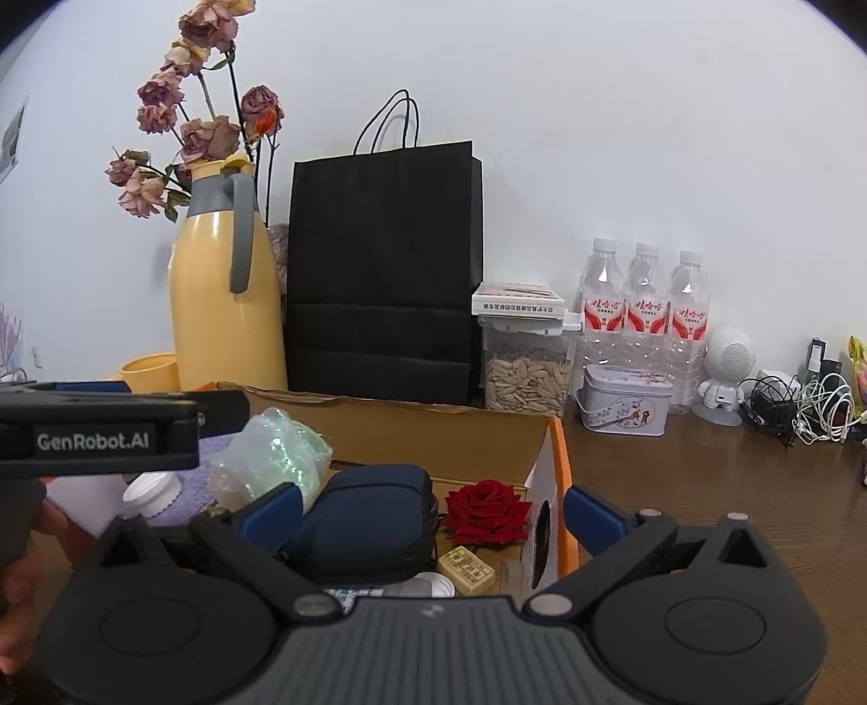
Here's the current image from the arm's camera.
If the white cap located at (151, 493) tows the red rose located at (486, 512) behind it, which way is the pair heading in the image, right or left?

left

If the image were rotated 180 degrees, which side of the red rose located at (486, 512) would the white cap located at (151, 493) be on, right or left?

right

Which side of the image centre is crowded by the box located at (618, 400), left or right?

right

